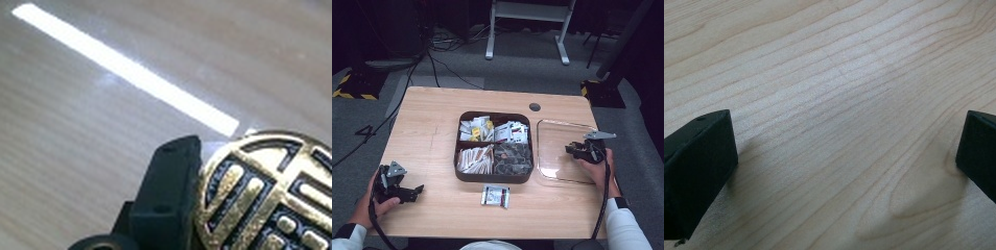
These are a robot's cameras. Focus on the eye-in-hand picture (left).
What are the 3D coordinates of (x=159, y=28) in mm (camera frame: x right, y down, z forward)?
(-2, -38, 186)

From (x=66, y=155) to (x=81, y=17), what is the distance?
0.213 ft

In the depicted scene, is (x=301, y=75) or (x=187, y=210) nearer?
(x=187, y=210)

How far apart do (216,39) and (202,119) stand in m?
0.038

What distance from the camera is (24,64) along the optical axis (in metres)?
0.184

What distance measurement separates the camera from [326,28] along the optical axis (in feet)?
0.575

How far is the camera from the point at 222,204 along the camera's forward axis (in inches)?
3.45

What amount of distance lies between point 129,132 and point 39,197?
36 mm

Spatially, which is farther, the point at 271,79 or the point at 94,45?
the point at 94,45

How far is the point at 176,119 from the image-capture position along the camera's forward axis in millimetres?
161

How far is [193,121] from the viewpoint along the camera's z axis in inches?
6.27

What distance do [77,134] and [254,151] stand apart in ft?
0.281

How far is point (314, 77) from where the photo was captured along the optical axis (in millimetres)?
163

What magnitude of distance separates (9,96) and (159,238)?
0.395 feet

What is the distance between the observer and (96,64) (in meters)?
0.180

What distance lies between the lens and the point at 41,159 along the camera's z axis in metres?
0.159

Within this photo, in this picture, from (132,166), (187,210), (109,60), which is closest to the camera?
(187,210)

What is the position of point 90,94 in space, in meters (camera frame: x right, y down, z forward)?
(-0.027, -0.011, 0.172)

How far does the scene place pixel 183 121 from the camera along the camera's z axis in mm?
160

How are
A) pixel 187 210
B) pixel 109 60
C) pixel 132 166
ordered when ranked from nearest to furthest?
pixel 187 210 < pixel 132 166 < pixel 109 60

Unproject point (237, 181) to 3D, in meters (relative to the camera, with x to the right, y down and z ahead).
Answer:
(0.014, 0.011, 0.089)

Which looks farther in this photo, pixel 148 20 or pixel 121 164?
pixel 148 20
